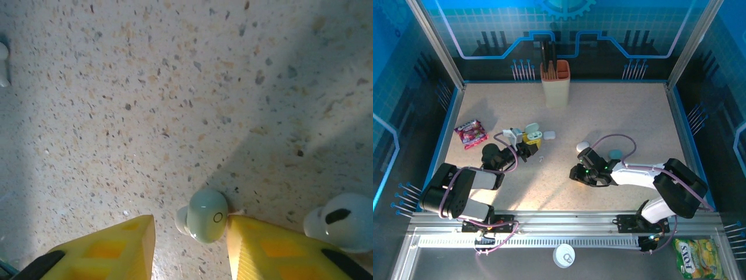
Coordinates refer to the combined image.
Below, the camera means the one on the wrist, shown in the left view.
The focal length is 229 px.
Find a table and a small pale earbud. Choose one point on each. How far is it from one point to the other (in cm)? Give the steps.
Table: at (174, 87), depth ≈ 9.2 cm
Small pale earbud: at (205, 215), depth ≈ 8.6 cm
Offset across the image ≈ 5.1 cm
Depth offset = 9.2 - 8.6 = 0.6 cm
Distance = √(offset across the image² + depth offset²) = √(5.1² + 0.6²) = 5.1 cm
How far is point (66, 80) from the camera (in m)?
0.130
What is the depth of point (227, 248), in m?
0.099
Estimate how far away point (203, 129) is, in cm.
9.0
